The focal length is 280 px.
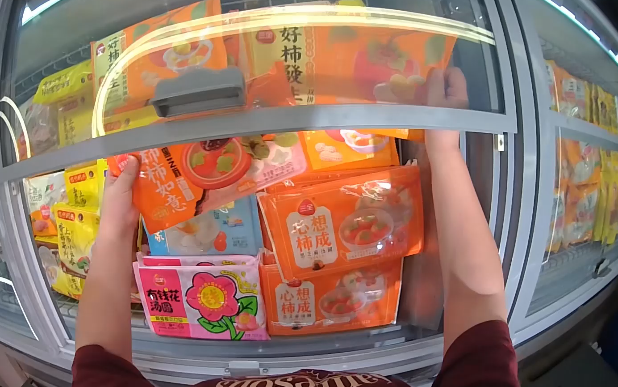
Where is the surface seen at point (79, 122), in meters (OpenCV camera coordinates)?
(-0.522, -0.180, 0.461)

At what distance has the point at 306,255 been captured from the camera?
17.64 inches

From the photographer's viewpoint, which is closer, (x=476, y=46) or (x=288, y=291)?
(x=476, y=46)

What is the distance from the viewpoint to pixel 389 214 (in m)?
0.44

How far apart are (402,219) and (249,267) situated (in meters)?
0.28

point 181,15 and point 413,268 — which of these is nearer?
point 181,15

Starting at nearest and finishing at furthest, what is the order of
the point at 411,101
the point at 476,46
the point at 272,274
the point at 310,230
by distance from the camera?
the point at 476,46 < the point at 411,101 < the point at 310,230 < the point at 272,274

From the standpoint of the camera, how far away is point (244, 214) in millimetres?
484

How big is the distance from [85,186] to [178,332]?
15.95 inches

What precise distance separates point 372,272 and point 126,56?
23.28 inches

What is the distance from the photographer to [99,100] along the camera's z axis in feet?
1.24

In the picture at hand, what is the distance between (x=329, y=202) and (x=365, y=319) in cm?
25.8

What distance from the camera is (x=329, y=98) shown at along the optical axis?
1.184ft

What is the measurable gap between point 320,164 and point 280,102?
0.16 metres

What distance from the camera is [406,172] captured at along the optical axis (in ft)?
1.43

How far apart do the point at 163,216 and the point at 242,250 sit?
7.06 inches

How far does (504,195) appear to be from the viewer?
286 millimetres

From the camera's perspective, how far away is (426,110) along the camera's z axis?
0.24 m

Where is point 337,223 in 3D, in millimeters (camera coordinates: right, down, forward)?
(45, 47, 441)

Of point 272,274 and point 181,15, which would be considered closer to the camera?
point 181,15

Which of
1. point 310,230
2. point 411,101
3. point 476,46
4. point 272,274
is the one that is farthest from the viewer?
point 272,274

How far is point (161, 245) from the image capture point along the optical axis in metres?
0.49

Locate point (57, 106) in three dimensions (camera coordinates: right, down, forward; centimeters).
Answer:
(-60.5, -23.5, 44.4)
